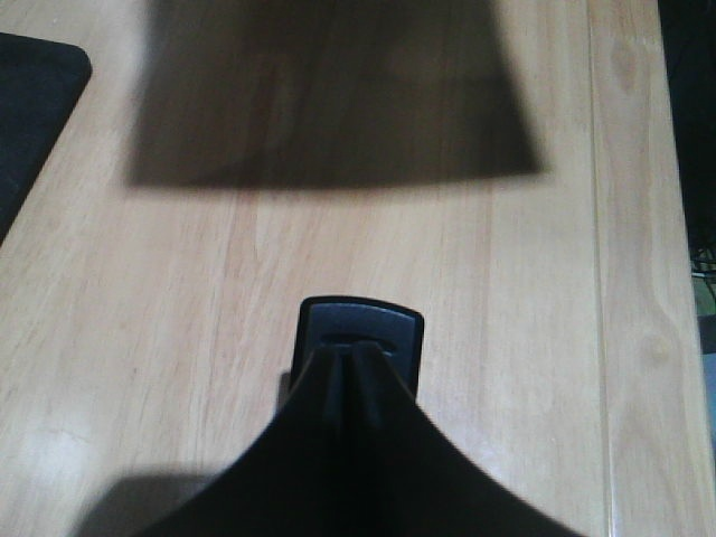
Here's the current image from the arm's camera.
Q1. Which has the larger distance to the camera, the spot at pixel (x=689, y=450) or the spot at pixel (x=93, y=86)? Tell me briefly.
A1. Farther: the spot at pixel (x=93, y=86)

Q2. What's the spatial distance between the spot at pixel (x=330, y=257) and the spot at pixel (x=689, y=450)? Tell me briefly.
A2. approx 15.4 cm

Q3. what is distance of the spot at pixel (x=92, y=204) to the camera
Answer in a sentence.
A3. The camera is 24.0 cm from the spot at pixel (x=92, y=204).

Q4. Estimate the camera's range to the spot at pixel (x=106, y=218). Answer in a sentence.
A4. It's roughly 23.8 cm from the lens.

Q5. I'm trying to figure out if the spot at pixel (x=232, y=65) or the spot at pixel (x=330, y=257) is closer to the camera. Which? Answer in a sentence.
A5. The spot at pixel (x=330, y=257) is nearer.

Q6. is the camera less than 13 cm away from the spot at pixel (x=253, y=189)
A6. no

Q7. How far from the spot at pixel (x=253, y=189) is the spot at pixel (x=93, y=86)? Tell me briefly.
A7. About 9.7 cm apart.

